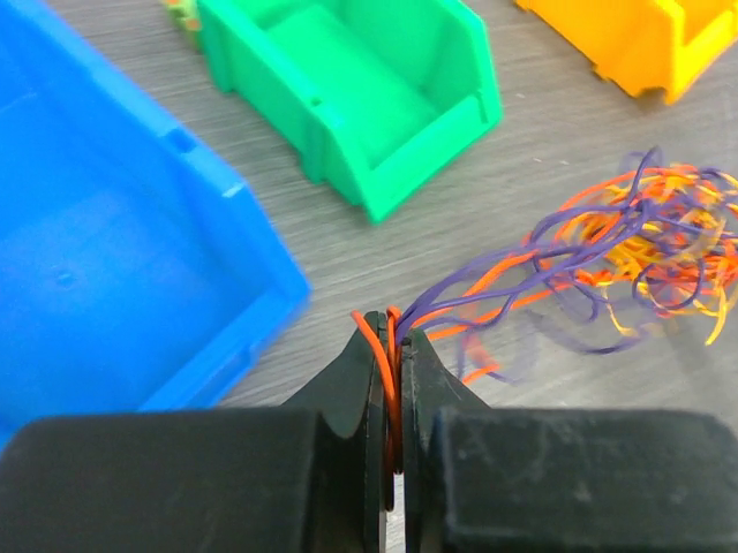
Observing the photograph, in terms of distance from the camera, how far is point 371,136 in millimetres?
342

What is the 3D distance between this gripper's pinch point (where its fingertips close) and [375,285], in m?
0.159

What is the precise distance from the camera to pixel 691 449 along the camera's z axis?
0.031 metres

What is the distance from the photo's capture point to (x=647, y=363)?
12.21 inches

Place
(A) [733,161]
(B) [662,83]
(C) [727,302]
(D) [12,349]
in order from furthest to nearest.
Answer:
(A) [733,161] > (B) [662,83] > (C) [727,302] > (D) [12,349]

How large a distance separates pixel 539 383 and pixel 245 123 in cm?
25.2

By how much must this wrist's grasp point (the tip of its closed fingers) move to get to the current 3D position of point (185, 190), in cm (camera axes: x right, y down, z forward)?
(-9.0, -5.7, 8.0)

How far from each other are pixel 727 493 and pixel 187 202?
243 mm

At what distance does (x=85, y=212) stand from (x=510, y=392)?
0.885 feet

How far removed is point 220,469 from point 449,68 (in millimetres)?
329

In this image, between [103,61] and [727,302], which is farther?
[727,302]

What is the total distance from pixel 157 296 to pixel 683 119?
414 millimetres

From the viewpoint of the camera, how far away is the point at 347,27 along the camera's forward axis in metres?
0.369

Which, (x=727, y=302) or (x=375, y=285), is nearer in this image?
(x=375, y=285)

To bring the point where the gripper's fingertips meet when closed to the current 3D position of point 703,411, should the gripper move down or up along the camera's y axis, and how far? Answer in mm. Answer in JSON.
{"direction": "down", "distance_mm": 69}

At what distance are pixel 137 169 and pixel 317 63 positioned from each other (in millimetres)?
155

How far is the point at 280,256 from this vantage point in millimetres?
224

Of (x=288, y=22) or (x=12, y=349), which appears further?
(x=288, y=22)

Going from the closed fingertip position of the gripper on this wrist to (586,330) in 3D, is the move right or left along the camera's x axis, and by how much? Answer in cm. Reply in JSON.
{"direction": "right", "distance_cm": 13.3}

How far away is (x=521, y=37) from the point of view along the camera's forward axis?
39.7 centimetres

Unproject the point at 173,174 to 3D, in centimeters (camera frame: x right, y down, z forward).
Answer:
(-8.5, -4.5, 22.4)

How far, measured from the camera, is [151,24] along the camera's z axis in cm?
35.6

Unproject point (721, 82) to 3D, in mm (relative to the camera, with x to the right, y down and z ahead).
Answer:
(309, -171, 411)

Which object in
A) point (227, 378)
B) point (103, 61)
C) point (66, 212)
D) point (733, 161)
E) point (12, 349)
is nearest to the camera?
point (103, 61)

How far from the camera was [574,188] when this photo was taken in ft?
1.152

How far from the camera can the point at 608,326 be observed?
316mm

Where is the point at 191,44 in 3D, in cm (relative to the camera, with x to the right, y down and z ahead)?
(-12.2, -16.1, 35.4)
